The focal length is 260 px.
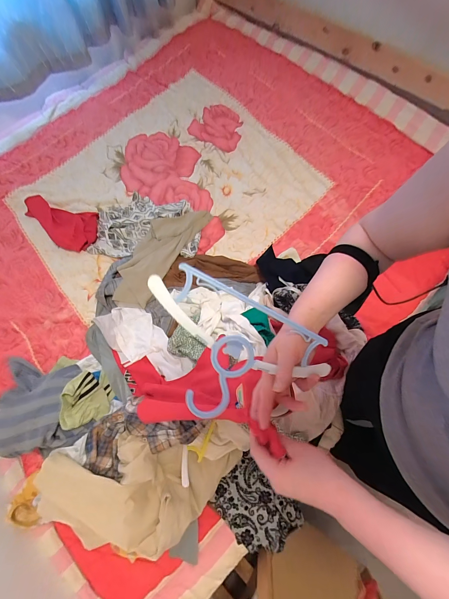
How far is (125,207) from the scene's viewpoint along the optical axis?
103.4 centimetres

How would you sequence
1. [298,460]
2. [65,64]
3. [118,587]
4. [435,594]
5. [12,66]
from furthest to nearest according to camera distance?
[65,64], [12,66], [118,587], [298,460], [435,594]

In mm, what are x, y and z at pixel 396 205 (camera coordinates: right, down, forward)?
(234, -129, 359)

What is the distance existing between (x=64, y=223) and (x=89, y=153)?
1.275 feet

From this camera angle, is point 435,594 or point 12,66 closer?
point 435,594

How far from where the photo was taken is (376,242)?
0.403 metres

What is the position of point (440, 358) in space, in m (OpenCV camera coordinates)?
(0.222, 0.060, 0.269)

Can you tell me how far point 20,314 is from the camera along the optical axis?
90.9cm

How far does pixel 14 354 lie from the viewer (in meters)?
0.871

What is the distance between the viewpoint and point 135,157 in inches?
43.85

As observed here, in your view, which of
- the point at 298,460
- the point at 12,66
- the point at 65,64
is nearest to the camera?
the point at 298,460

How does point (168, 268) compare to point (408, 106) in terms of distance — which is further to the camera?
point (408, 106)

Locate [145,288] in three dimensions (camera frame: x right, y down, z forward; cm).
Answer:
(-26.3, -3.8, 86.9)

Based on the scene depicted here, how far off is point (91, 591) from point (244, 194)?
1284 mm

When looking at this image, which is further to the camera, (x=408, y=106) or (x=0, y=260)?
(x=408, y=106)

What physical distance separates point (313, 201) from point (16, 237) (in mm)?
1158

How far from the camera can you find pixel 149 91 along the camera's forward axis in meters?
1.198

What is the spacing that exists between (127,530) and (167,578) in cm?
19.9

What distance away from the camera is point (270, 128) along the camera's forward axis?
1152 millimetres

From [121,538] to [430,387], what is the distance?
72.3 centimetres

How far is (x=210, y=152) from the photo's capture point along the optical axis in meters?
1.109

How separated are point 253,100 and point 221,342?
1.253 meters

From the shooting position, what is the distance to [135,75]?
46.36 inches
